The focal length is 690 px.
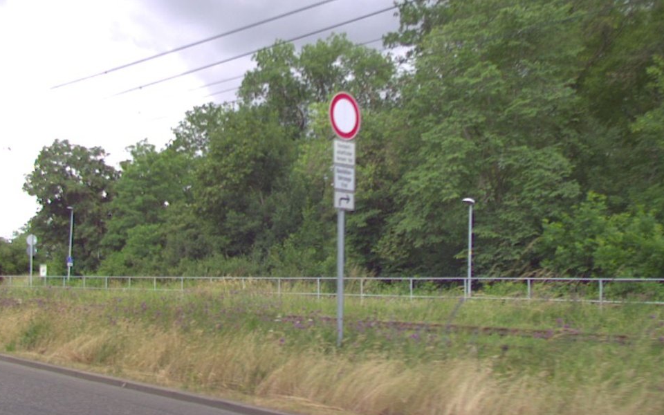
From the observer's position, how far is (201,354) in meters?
8.25

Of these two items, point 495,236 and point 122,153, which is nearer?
point 495,236

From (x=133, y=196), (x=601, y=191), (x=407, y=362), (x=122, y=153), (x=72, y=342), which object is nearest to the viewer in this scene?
(x=407, y=362)

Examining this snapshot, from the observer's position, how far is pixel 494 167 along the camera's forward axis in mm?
29367

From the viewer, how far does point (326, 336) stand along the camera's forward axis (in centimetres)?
853

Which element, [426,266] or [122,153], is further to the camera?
[122,153]

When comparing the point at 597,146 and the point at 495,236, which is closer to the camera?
the point at 495,236

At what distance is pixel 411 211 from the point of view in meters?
29.1

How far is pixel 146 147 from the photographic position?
5239 cm

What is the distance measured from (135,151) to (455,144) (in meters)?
34.1

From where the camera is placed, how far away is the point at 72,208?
4680 centimetres

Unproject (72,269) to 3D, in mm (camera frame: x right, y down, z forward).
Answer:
(-18152, 4161, 46426)

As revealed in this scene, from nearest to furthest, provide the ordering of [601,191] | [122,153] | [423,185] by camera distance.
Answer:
[423,185], [601,191], [122,153]

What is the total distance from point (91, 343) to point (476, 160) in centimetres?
1947

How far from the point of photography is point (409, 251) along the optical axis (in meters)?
29.7

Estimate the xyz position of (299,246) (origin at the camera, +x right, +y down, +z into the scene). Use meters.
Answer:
(-1.93, 2.19, 39.53)

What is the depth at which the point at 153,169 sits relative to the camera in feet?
155

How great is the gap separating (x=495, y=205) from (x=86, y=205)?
2967 cm

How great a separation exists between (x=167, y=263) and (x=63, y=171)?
14.2 meters

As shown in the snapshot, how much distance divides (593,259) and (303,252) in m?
15.3

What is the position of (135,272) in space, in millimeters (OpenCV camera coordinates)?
(-12727, 4108, 43449)

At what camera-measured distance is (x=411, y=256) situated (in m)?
32.3

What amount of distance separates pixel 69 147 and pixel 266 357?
153 feet
